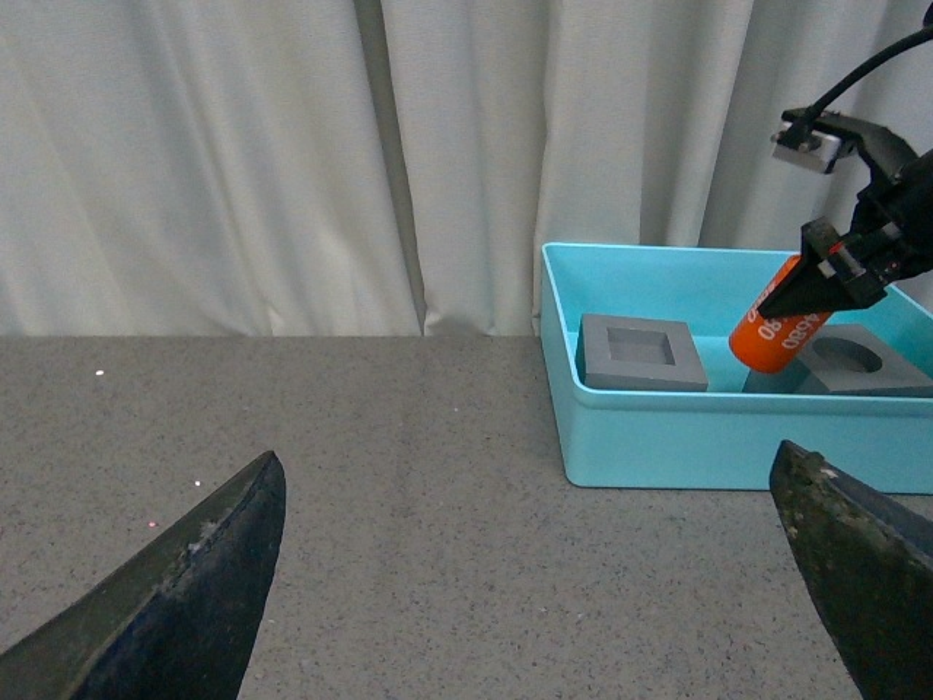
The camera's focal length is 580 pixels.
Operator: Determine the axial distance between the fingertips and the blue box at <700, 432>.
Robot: 9.7 inches
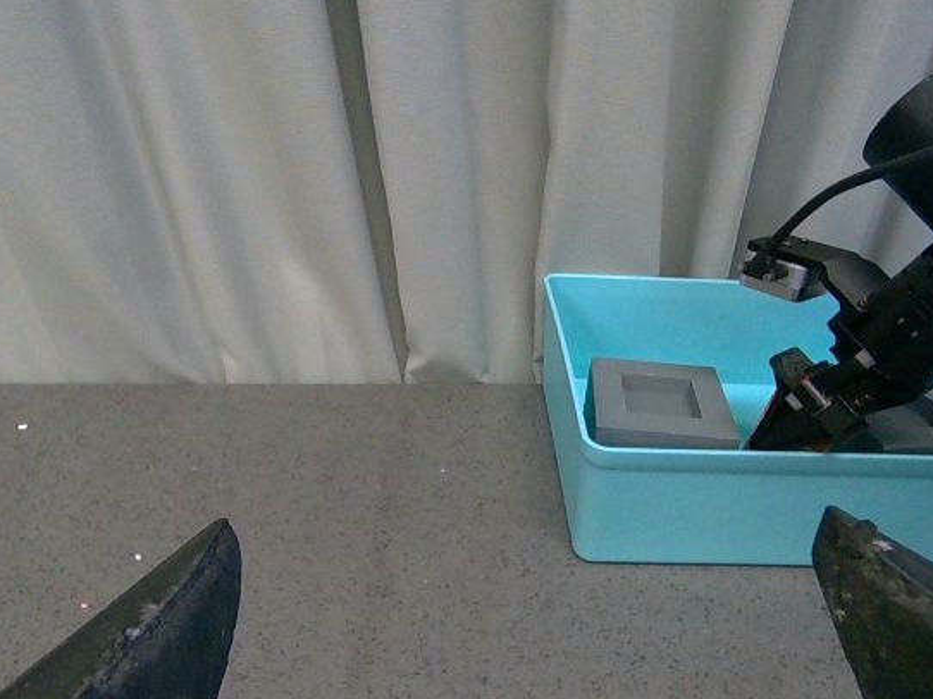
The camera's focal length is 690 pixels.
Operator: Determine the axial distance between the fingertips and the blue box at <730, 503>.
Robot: 9.7 inches
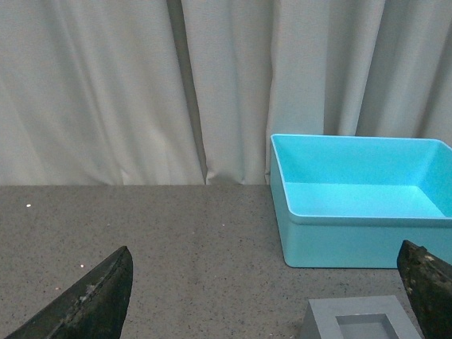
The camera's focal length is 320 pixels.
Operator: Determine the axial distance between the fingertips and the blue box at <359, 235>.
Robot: 9.6 inches
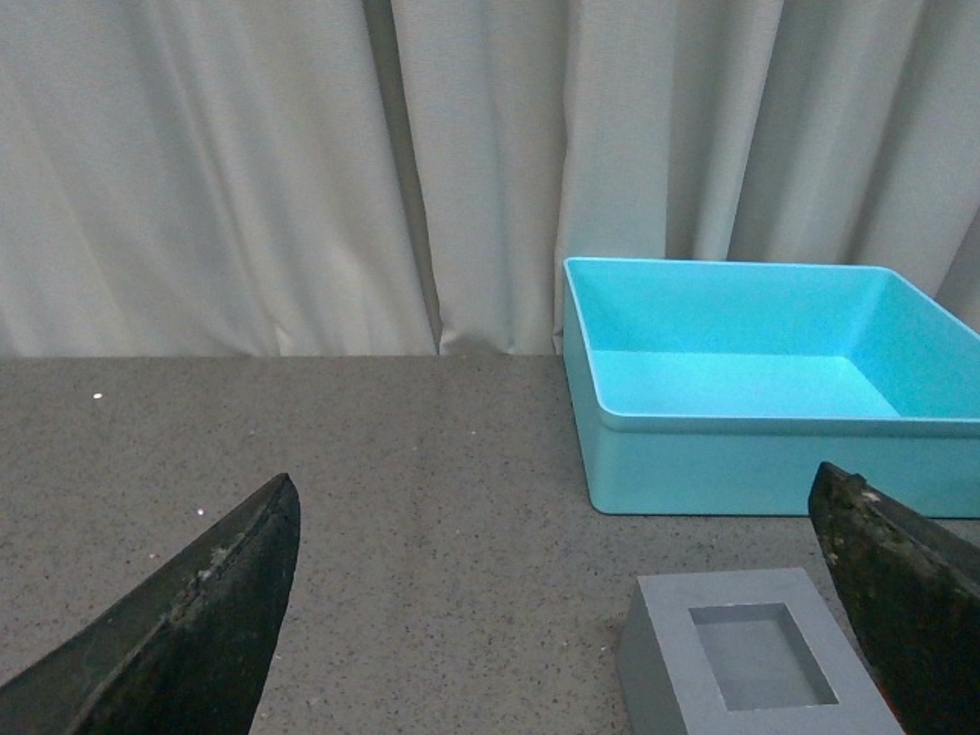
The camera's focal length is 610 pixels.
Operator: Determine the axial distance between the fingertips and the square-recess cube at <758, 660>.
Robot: 4.1 inches
